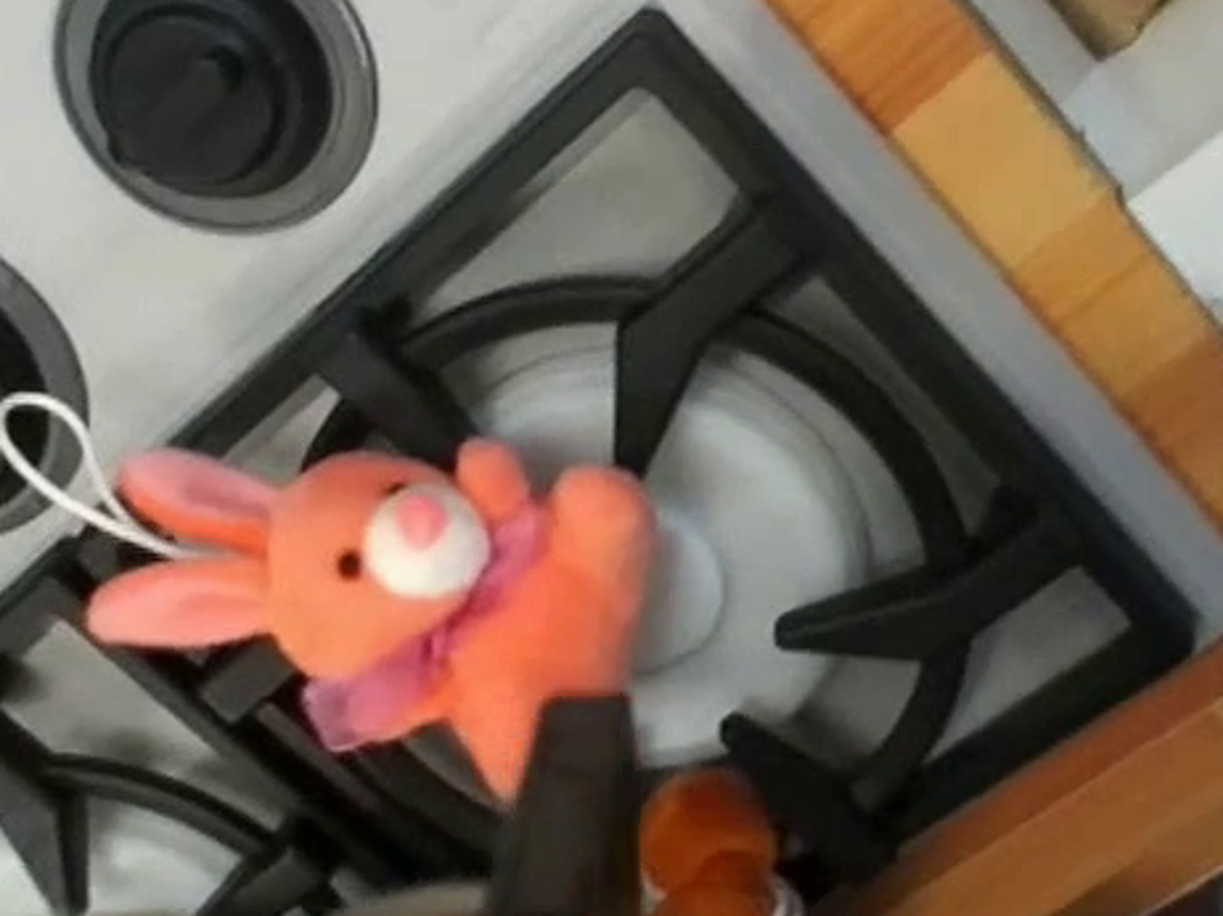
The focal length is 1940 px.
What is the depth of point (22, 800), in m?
0.342
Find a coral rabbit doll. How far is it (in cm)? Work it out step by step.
Pixel: (435, 591)
Edges: (332, 749), (402, 458)
Apparent size = sqrt((402 - 332)^2 + (749 - 458)^2) = 299 px
Physical size: about 4.7 cm
Depth = focal length * physical size / apparent size = 1940 * 4.7 / 299 = 30.5 cm
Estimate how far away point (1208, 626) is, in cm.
33.0
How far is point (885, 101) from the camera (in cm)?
30.6
